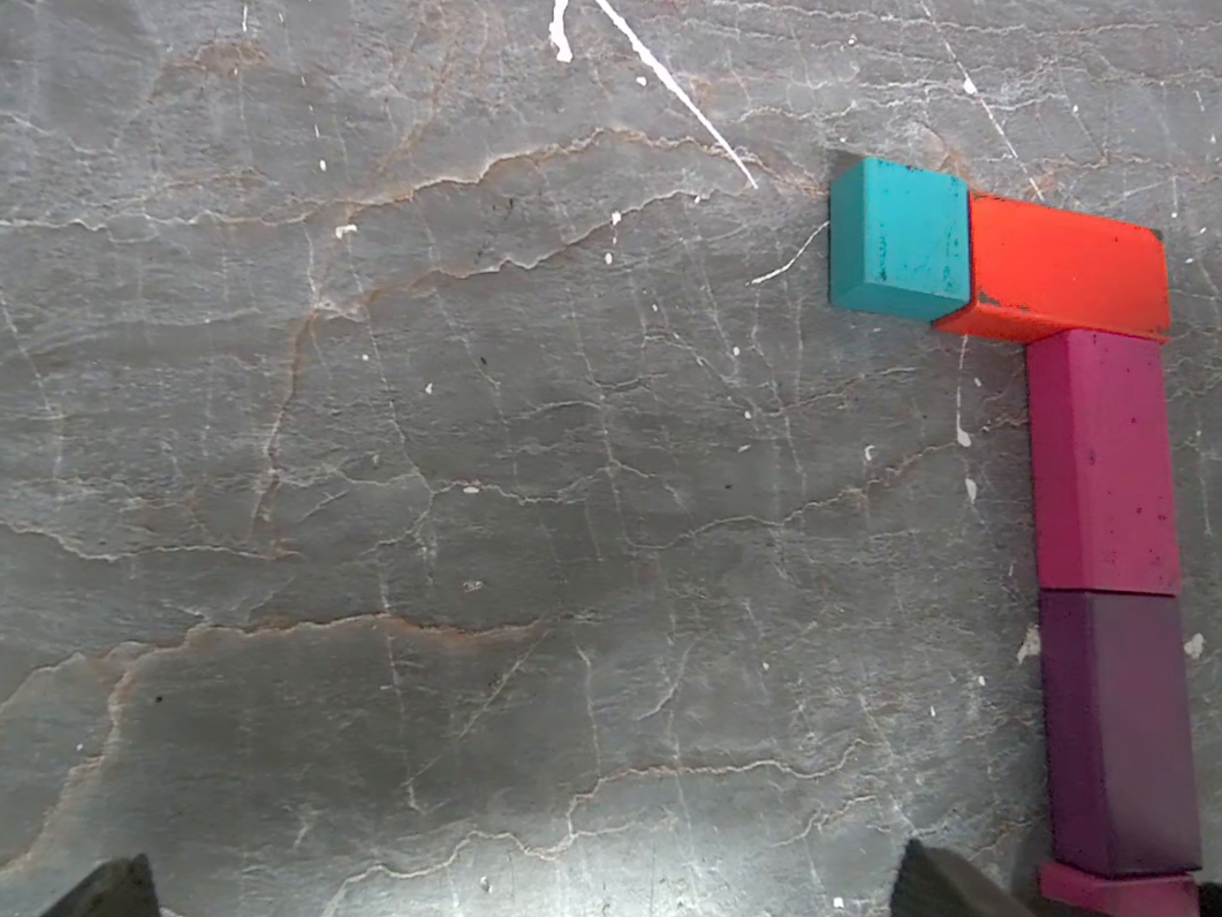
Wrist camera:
In the real world, how long is the magenta block at <1102, 459>? [mm] No need to be exact. Return JSON.

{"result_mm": 61}

How far should the jaws open to grab the teal block at <901, 234>? [mm] No need to be exact. Return JSON.

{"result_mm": 33}

depth from camera for the red block at <1062, 280>
[mm] No need to be exact. Return JSON.

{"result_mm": 193}

60mm wide hole, the magenta block at <1102, 459> pass or not
Return JSON.

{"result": true}

Quick one: depth of the teal block at <901, 234>? [mm] No need to be exact. Return JSON.

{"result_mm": 184}

